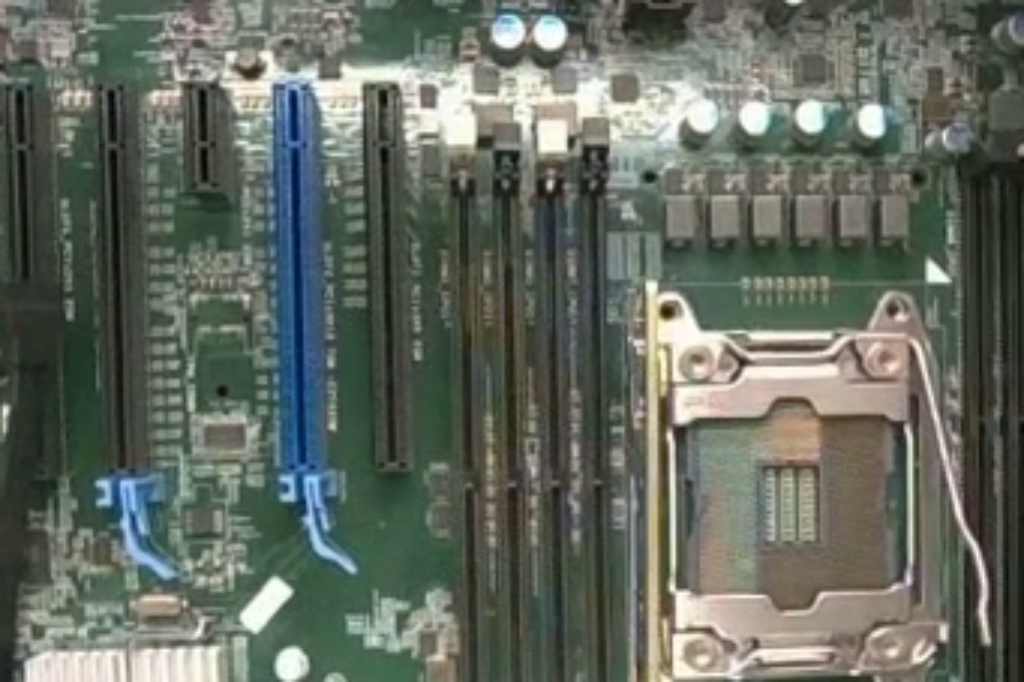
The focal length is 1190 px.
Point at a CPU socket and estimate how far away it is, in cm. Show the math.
Pixel: (803, 488)
Endpoints: (791, 332), (806, 677)
Size in pixels = √((806 − 791)² + (677 − 332)²) = 345 px
Physical size ≈ 8.4 cm
Depth = focal length × physical size ÷ size in pixels = 1190 × 8.4 ÷ 345 = 29.0 cm
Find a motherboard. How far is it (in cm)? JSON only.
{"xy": [508, 446], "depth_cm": 28.3}
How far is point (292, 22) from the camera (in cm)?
27.8
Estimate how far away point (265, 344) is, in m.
0.280
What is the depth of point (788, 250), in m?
0.288
